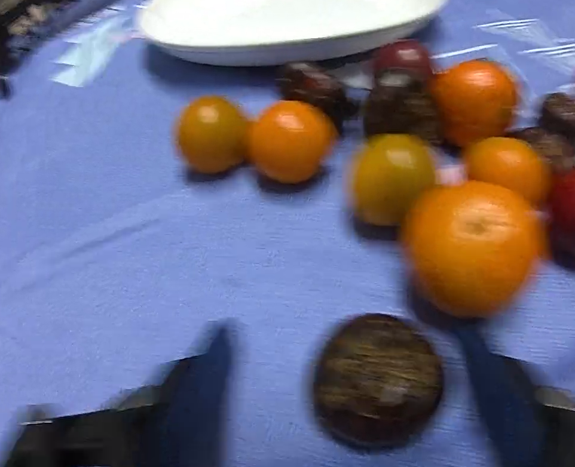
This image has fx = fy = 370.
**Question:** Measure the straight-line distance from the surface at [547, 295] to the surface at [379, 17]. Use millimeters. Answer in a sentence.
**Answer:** The Euclidean distance from the surface at [547, 295] to the surface at [379, 17] measures 250 millimeters.

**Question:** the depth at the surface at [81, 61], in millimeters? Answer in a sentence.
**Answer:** Judging by eye, the surface at [81, 61] is 310 millimeters from the camera.

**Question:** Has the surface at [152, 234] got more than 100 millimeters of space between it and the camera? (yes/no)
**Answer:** yes

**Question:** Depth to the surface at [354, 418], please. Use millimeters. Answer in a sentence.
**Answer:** From the viewpoint of this photo, the surface at [354, 418] is 90 millimeters away.

